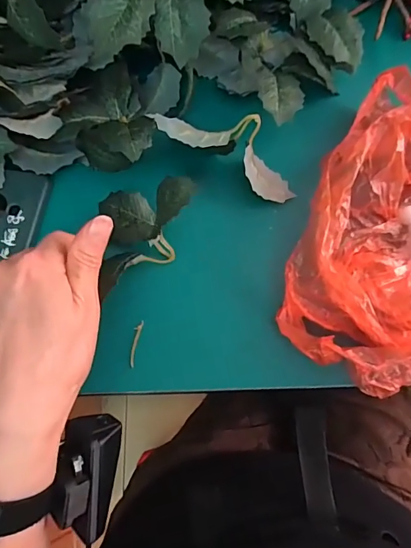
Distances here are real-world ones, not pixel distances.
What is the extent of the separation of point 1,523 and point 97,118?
27.3 centimetres

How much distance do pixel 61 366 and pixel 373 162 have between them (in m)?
0.258

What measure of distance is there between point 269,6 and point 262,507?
419 mm

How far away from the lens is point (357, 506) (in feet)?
1.124

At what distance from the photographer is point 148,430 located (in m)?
1.010

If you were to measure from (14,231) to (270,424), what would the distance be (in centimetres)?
32.9

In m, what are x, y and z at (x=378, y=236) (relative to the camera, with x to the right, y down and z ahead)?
(0.134, -0.029, 0.318)

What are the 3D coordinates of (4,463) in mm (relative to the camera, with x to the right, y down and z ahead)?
(-100, 94, 205)

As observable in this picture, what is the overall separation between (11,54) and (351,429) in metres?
0.441

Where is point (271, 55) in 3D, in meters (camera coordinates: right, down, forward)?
(0.061, -0.200, 0.374)

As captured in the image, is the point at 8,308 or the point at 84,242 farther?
the point at 84,242

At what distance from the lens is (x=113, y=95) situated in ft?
1.101

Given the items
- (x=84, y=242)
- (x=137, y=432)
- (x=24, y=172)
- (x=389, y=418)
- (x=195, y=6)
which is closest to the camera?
(x=84, y=242)

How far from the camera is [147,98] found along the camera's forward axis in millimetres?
368

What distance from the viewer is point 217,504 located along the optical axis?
1.012 feet

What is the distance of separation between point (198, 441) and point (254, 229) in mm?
252

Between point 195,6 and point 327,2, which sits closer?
point 195,6

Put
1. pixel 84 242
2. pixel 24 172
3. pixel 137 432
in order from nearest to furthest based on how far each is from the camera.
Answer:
pixel 84 242
pixel 24 172
pixel 137 432

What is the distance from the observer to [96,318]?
24.5 centimetres

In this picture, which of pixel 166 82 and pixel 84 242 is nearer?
pixel 84 242

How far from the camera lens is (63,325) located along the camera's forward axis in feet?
0.730

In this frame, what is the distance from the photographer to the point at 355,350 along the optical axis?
27.0 cm

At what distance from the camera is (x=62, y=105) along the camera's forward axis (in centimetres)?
33.1
